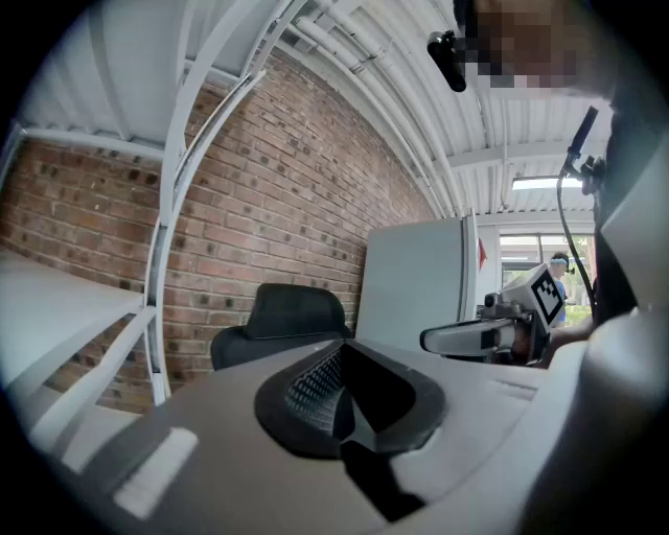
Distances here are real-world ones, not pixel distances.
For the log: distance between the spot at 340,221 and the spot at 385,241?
0.277 metres
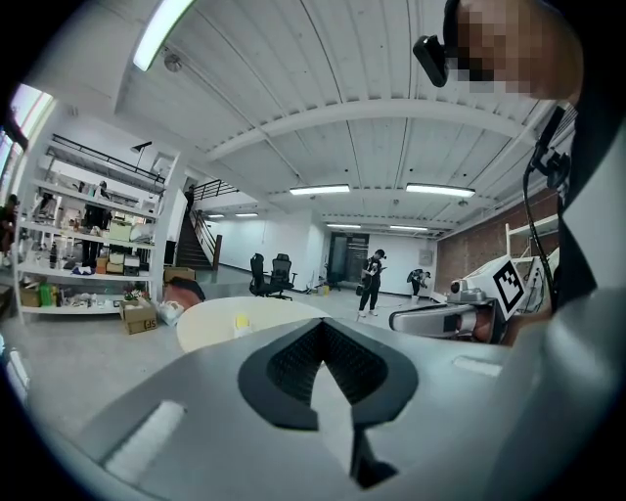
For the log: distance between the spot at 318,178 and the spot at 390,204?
2.104 metres
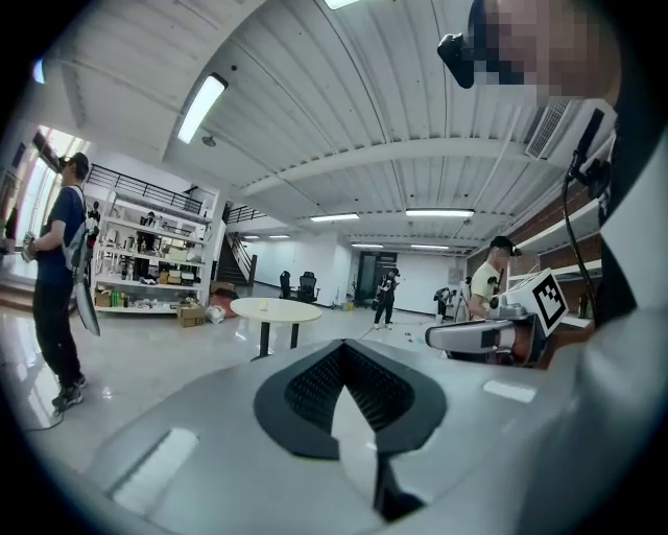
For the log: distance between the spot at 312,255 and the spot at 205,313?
3.902 metres
